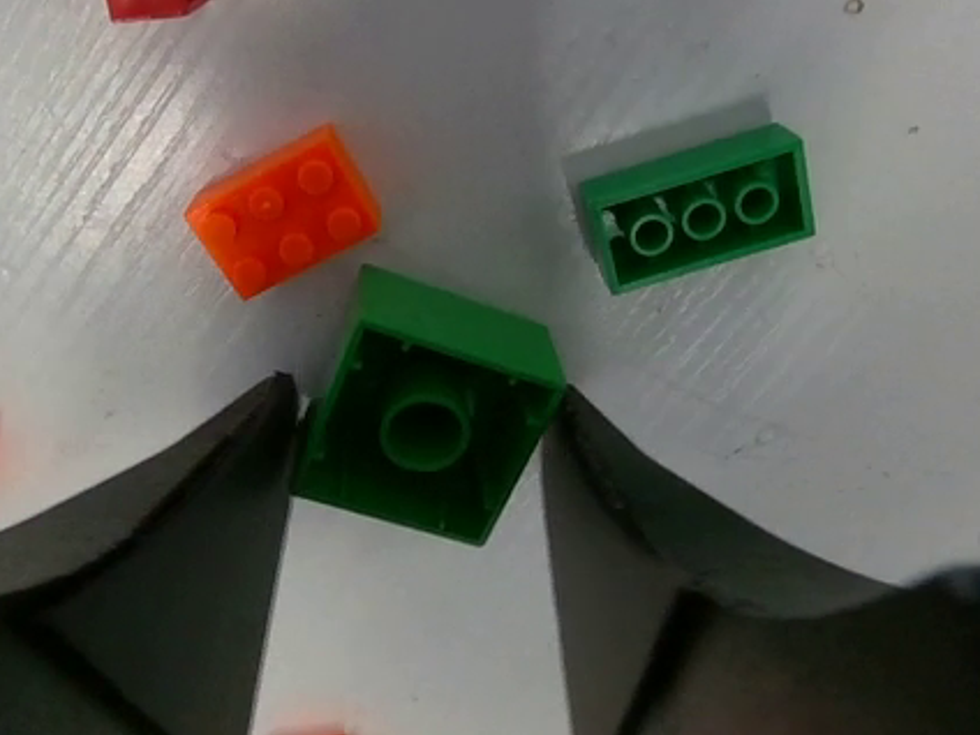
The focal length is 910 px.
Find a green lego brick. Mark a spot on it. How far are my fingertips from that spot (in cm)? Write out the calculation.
Where the fingertips would meet: at (416, 400), depth ≈ 14.9 cm
Green lego brick: at (437, 407), depth ≈ 13.6 cm
Ahead = object depth - fingertip depth = 13.6 - 14.9 = -1.3 cm
Right of the fingertips ≈ 0.4 cm
Down from the fingertips ≈ 0.0 cm
Straight-line distance = sqrt(ahead^2 + right^2 + down^2) = sqrt((-1.3)^2 + 0.4^2 + 0.0^2) = 1.4 cm
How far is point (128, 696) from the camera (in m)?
0.075
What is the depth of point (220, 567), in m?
0.103
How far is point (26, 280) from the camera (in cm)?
14.1
